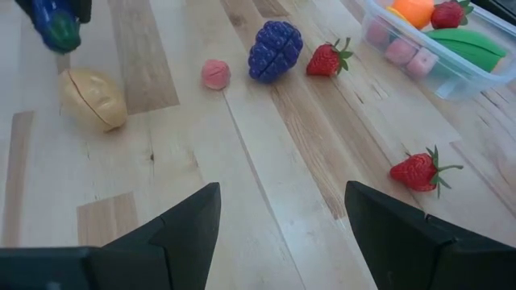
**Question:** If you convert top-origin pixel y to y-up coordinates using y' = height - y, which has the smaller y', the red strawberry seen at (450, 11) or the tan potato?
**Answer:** The tan potato

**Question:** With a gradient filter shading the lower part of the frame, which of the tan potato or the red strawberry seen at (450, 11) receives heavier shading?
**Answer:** The tan potato

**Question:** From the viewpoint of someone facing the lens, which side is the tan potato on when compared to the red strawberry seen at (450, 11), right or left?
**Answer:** Right

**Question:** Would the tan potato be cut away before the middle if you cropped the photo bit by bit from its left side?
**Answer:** Yes

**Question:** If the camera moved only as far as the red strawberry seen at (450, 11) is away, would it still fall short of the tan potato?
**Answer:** No

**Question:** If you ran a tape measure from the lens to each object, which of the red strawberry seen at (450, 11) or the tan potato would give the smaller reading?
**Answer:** The tan potato

